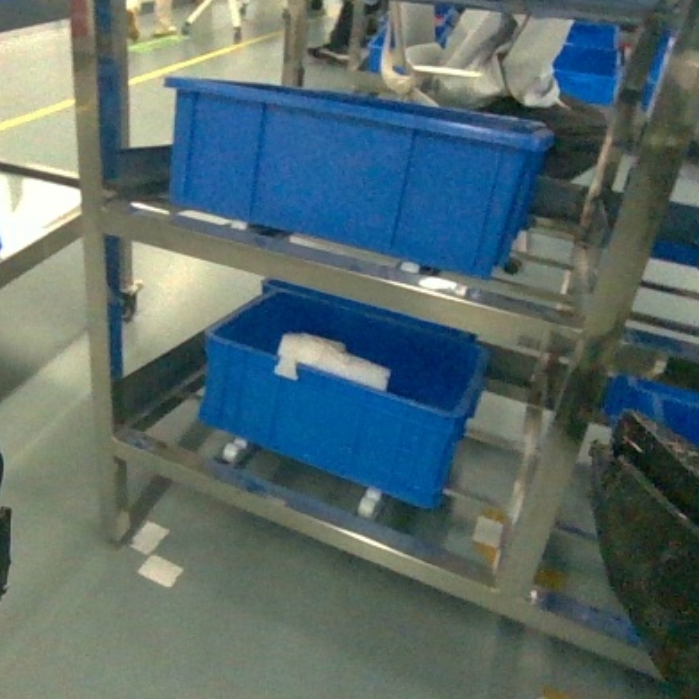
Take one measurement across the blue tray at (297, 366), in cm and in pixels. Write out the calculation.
Physical span: about 42.7 cm
Edge pixels: (208, 334), (464, 428)
Span in the image = sqrt((464 - 208)^2 + (428 - 334)^2) = 273 px
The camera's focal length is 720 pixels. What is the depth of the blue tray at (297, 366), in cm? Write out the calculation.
Depth = focal length * physical span / span in the image = 720 * 42.7 / 273 = 112.6 cm
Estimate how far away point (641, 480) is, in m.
0.089
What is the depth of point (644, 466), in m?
0.090
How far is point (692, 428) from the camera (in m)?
1.127
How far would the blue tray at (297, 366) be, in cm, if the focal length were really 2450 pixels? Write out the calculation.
Depth = focal length * physical span / span in the image = 2450 * 42.7 / 273 = 383.2 cm
